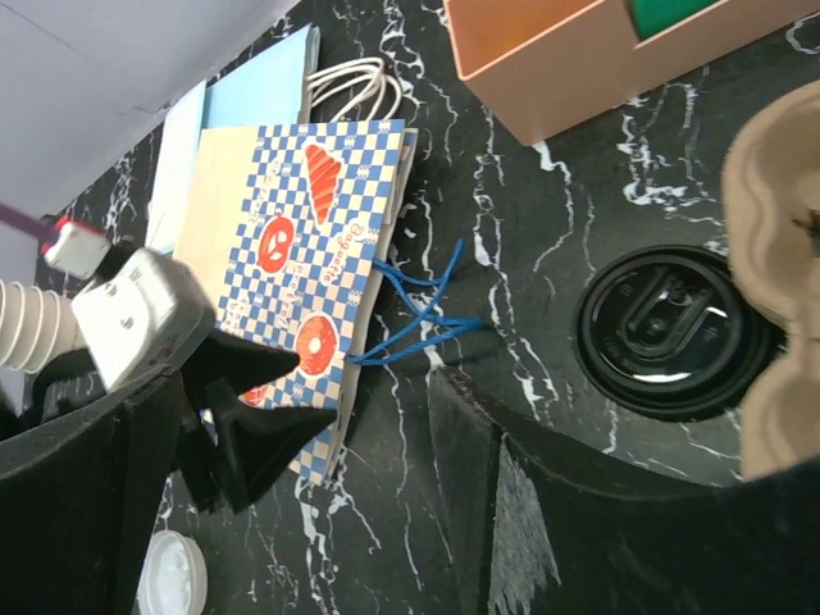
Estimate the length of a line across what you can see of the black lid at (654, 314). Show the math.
Physical size: about 8.5 cm
Edge pixels: (615, 263), (724, 407)
Size in pixels = sqrt((724 - 615)^2 + (407 - 263)^2) = 181 px
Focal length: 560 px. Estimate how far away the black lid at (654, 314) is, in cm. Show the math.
Distance = focal length * physical size / size in pixels = 560 * 8.5 / 181 = 26.3 cm
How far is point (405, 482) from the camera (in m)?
0.38
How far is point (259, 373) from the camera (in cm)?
35.3
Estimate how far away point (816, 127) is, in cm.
23.2
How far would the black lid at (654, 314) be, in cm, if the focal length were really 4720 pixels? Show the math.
Distance = focal length * physical size / size in pixels = 4720 * 8.5 / 181 = 221.7 cm
